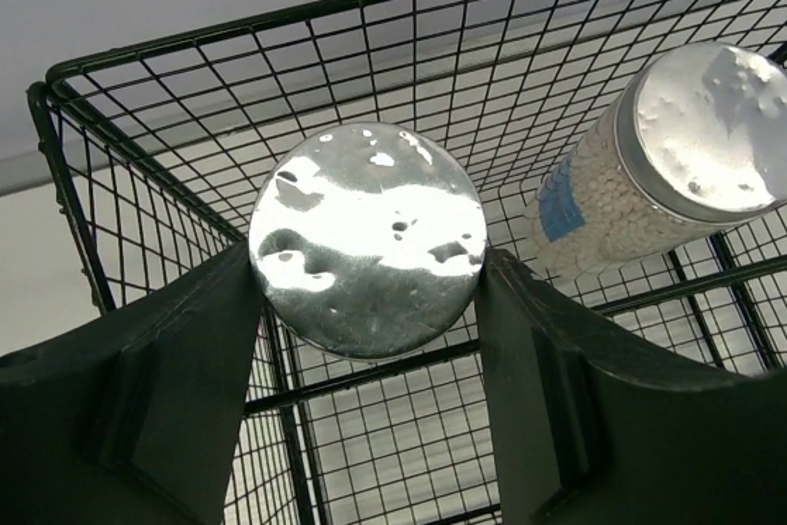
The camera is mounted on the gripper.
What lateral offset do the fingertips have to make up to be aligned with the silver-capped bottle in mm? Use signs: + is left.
-1

